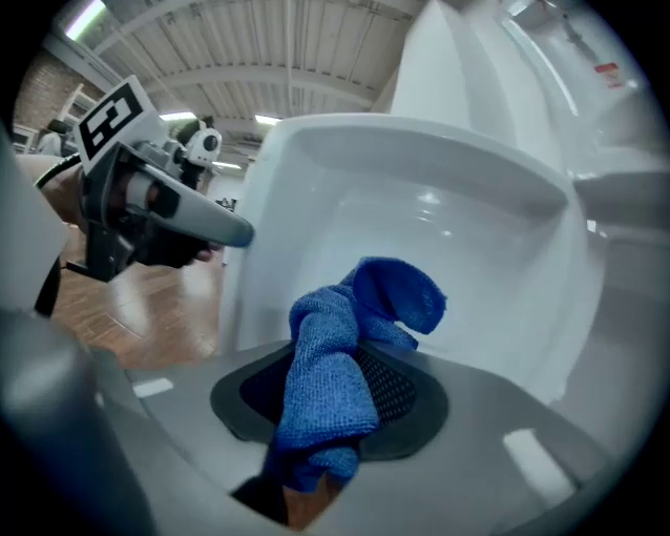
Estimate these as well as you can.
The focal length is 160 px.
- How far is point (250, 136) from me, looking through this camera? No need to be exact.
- 3.1 meters
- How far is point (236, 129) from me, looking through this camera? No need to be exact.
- 2.8 meters
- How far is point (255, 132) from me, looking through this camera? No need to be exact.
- 2.9 meters
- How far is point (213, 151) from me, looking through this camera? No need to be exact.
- 1.2 meters
